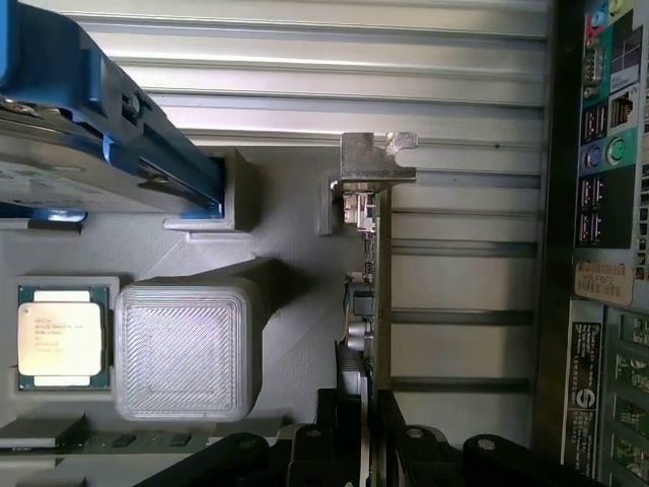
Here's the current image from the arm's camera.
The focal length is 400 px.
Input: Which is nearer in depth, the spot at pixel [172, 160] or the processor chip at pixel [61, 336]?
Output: spot at pixel [172, 160]
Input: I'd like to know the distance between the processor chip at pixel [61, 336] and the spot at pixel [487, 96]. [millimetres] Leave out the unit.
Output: 257
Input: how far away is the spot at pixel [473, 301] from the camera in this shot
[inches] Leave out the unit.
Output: 8.8
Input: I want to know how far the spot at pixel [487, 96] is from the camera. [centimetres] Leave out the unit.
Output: 22.0
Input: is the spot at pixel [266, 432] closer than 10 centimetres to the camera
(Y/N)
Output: N
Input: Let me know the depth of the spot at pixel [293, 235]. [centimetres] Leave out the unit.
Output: 21.4
